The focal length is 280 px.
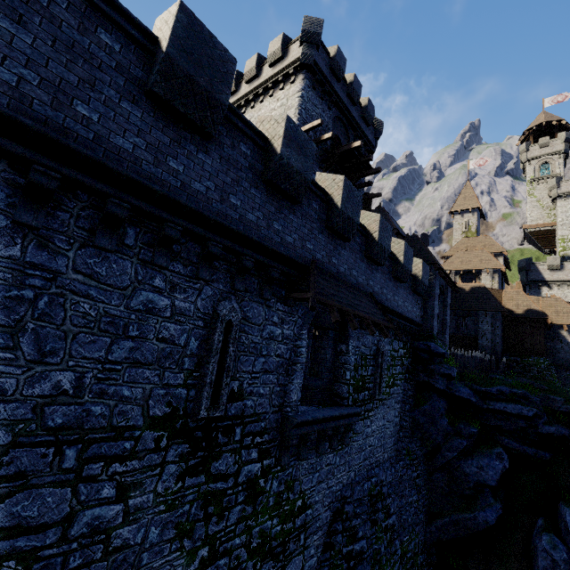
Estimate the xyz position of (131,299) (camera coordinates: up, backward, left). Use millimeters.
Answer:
(-271, -5246, 2828)

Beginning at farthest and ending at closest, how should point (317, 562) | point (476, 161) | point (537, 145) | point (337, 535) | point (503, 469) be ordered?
point (537, 145)
point (476, 161)
point (503, 469)
point (337, 535)
point (317, 562)

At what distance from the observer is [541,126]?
54812 millimetres

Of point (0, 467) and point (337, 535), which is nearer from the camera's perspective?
point (0, 467)

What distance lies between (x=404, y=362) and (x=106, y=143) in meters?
16.5

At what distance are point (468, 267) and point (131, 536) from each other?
3903 cm

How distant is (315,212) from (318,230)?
56cm

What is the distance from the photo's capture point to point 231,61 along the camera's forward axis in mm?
5914

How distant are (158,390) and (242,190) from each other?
4.73 m

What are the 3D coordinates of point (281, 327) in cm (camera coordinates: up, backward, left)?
(-124, -836, 9)

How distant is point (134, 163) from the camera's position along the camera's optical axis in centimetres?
493

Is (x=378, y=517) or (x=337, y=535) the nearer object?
(x=337, y=535)

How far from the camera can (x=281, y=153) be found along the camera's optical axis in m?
7.07

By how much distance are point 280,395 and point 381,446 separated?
8428 millimetres

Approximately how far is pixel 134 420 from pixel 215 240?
384 cm

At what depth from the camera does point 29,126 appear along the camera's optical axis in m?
3.88

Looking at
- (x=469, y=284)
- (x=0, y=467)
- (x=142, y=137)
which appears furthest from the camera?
(x=469, y=284)

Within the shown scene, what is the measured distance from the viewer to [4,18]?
12.3 ft

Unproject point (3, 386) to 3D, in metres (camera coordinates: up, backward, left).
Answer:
(-1.41, -3.97, 3.92)

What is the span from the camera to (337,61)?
794 inches

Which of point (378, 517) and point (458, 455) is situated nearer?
point (378, 517)

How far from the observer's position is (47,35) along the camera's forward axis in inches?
160

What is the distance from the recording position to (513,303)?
29.1 metres
